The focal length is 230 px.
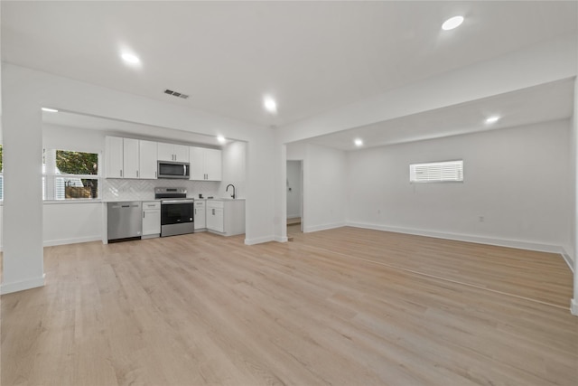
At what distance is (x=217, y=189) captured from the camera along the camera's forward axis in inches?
293

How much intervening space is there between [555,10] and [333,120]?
8.79 ft

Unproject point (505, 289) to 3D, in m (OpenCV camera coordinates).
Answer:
(2.52, 1.13, 2.71)

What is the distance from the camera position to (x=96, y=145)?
5.50 metres

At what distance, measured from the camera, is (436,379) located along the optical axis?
1.42 metres

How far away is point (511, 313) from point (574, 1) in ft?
8.74

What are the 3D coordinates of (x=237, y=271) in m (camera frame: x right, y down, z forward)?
(-0.73, 1.13, 3.34)

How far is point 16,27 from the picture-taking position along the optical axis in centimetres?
210

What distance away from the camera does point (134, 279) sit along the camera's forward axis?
3049 mm

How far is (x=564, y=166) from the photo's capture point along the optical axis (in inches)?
169

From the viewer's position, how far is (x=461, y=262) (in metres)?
3.71

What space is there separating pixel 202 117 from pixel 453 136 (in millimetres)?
5669

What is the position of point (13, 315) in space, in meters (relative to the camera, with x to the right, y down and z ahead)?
(-2.55, 1.13, 2.14)

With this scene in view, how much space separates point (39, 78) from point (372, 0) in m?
3.83

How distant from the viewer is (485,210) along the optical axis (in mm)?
5098

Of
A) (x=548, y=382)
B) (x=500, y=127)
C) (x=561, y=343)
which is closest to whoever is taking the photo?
(x=548, y=382)

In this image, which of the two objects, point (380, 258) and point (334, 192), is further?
point (334, 192)

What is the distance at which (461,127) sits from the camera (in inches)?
187

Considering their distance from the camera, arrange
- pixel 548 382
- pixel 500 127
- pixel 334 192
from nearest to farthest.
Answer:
pixel 548 382, pixel 500 127, pixel 334 192

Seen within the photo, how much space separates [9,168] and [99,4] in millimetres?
2274

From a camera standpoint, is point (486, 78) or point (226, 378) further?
point (486, 78)

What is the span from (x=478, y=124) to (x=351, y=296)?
14.4 feet

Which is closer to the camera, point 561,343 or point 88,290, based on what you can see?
point 561,343
